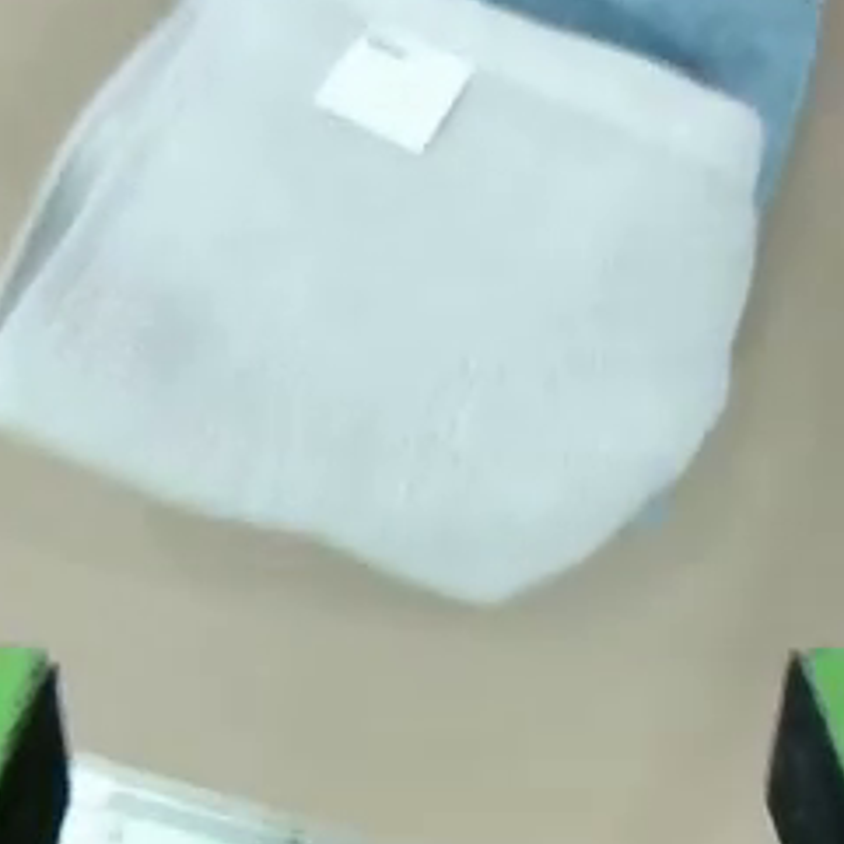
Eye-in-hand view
The estimated width of the small white tag is 0.031 m.
To fit around the cloth at pixel (443, 362), the fingers should spread 0.179 m.
